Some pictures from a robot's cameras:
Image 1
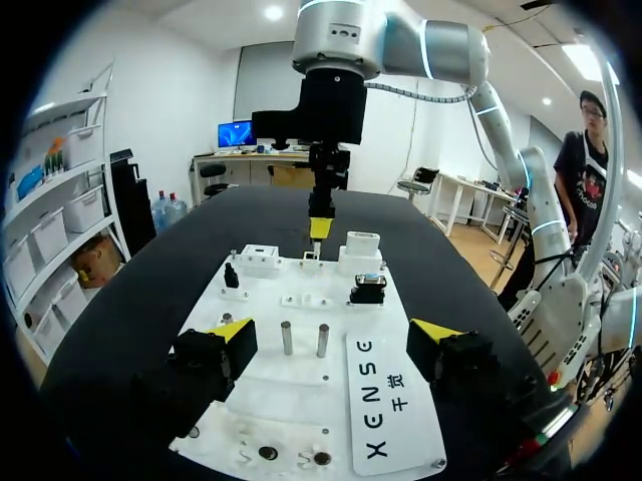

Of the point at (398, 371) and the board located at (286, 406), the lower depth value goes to the board located at (286, 406).
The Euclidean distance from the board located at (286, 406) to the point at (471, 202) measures 3.57 m.
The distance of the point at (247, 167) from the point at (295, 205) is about 2.75 m.
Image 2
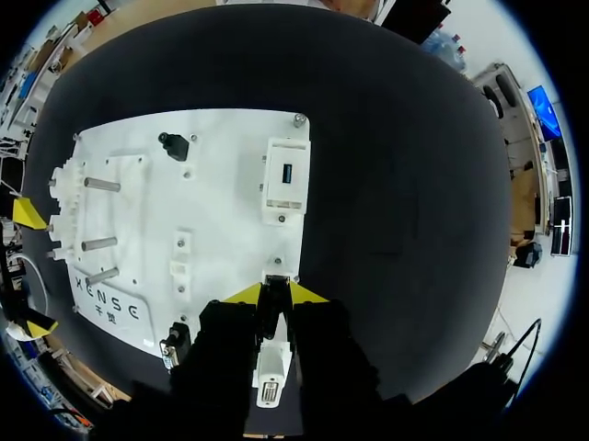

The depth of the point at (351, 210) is 0.15 m.
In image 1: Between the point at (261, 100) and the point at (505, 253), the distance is 4.28 m.
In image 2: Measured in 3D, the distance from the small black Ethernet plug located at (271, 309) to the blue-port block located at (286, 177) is 0.08 m.
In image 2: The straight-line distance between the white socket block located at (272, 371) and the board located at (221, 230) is 0.11 m.
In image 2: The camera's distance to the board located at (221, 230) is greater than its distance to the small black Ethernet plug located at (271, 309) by 0.04 m.
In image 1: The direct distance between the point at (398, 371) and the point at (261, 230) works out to 0.36 m.
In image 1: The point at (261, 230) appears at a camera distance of 0.42 m.
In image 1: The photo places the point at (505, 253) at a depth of 2.23 m.
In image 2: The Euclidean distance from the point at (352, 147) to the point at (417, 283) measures 0.15 m.
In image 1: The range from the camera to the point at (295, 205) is 0.58 m.
